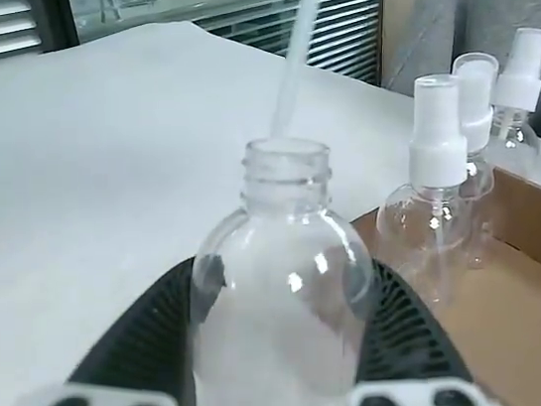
pixel [74, 384] z-depth - 8 cm
pixel [461, 6] distance from viewpoint - 48 cm
pixel [63, 182] observed depth - 40 cm
farther object (pixel [144, 72] | pixel [251, 348]) - Pixel [144, 72]
closer one (pixel [213, 57], pixel [425, 264]) - Pixel [425, 264]
